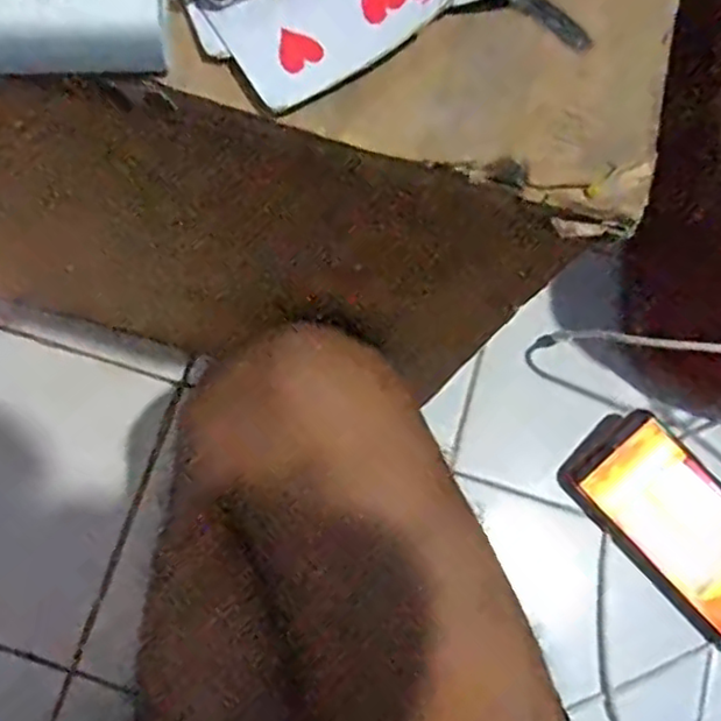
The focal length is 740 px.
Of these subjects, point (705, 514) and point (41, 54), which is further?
point (705, 514)

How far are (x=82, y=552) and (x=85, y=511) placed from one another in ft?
0.09

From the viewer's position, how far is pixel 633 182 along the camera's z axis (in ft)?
0.71

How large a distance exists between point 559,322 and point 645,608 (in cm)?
21.0

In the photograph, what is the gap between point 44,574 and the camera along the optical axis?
50.7 centimetres

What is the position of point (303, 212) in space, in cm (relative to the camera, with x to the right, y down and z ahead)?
(-4.0, -10.4, 51.8)

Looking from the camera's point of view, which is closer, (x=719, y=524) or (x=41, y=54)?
(x=41, y=54)

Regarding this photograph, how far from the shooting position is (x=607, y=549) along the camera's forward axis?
1.762 ft

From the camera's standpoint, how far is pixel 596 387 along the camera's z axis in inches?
22.08

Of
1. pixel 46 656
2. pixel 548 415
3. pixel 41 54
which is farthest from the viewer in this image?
pixel 548 415

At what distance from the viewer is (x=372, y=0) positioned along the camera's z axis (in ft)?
0.70

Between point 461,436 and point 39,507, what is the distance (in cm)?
30.7

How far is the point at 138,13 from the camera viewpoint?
0.19 m

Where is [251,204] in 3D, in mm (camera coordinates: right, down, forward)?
(-77, -109, 510)

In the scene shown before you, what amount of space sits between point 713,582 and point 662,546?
3.9 cm

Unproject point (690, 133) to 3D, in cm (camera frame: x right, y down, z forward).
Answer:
(17.9, -12.4, 40.9)

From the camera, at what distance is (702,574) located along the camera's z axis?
0.52 metres

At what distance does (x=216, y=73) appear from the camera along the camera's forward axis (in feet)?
0.71

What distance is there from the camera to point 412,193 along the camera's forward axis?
51.4 cm

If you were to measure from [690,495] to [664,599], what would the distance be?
7.5 centimetres

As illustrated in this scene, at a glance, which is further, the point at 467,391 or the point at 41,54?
the point at 467,391

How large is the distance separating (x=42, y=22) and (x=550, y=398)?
449 mm

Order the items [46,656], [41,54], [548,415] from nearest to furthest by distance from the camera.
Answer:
[41,54] < [46,656] < [548,415]
